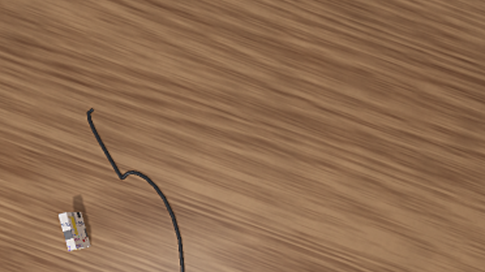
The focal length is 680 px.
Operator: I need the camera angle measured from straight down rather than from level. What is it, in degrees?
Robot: 8
